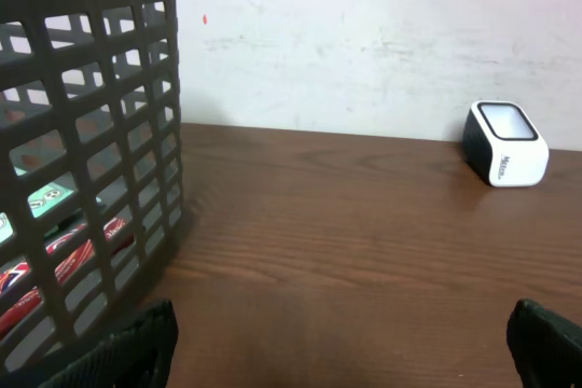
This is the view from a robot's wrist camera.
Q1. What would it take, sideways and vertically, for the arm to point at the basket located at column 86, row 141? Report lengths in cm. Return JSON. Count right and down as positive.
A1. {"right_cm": -13.2, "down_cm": -1.7}

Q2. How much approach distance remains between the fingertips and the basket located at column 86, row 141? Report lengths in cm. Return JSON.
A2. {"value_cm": 10.3}

